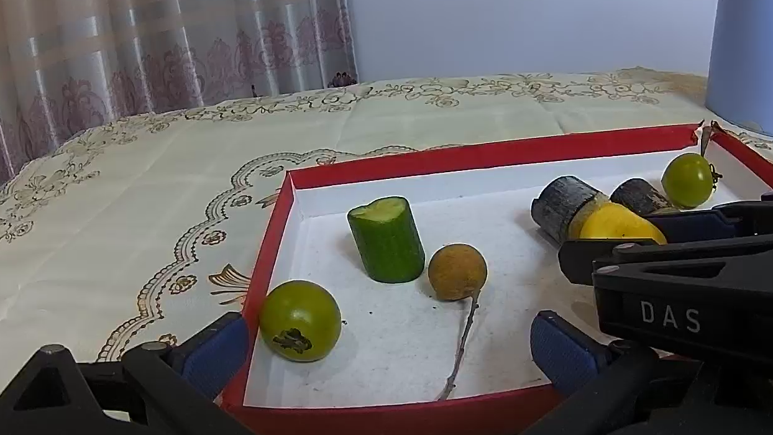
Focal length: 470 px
When the red-rimmed white tray at x=371, y=394 is the comparison point, does the blue kettle at x=772, y=77 sit closer to the camera or farther from it?
Farther.
If a person carried the blue kettle at x=772, y=77 to the stem at x=451, y=383, would they be moving it farther from the camera or closer to the camera?
Closer.
Thinking about the blue kettle at x=772, y=77, would the green tomato at x=299, y=315 need to go farther away from the camera or closer to the camera to end up in the same spot?
Farther.
In the robot's view, is the green tomato at x=299, y=315 narrower than 2.7 in? Reply YES or NO.
YES.
If the robot picked up the stem at x=451, y=383, would it need to carry it left or right to reach the green tomato at x=299, y=315?
Left.
To get the green tomato at x=299, y=315 over to the blue kettle at x=772, y=77, would it have to go right or left in the image?
Right.
In the picture, would the red-rimmed white tray at x=371, y=394 be moved right or left to get to the blue kettle at x=772, y=77?
Right.
Using the blue kettle at x=772, y=77 as the origin, is the green tomato at x=299, y=315 up or down along the image's vertical axis?
Down.
